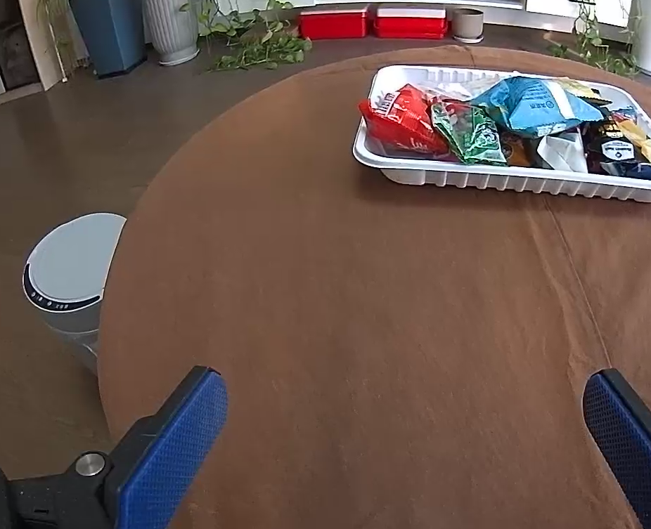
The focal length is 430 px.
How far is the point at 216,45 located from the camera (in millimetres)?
2073

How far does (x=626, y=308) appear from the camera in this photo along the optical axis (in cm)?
18.9

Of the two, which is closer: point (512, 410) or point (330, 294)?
point (512, 410)

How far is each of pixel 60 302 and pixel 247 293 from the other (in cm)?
48.5

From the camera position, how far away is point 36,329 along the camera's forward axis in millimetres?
957

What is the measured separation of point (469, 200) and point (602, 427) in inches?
7.87

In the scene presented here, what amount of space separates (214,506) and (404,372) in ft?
0.334

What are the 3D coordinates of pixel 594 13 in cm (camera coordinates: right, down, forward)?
(117.8, -116.5, 145.5)

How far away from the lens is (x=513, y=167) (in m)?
0.261

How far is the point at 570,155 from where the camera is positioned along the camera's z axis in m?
0.248

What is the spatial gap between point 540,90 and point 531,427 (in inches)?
9.16

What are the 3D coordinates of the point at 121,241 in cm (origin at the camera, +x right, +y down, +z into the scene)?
(-14.5, -1.5, 28.1)

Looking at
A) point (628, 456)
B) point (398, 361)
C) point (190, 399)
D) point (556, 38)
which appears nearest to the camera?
point (628, 456)

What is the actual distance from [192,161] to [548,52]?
1998 mm

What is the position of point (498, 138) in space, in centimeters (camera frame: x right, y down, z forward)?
(11.2, -8.4, 26.2)

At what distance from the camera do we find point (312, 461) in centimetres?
16.3

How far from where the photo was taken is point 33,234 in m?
1.235

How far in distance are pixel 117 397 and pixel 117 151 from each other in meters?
1.567

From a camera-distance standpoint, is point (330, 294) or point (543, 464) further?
point (330, 294)

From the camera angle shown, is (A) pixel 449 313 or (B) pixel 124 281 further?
(B) pixel 124 281

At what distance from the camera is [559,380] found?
0.557ft

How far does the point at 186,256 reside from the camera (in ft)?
0.853

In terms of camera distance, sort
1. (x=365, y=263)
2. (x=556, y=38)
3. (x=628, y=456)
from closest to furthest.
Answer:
(x=628, y=456)
(x=365, y=263)
(x=556, y=38)
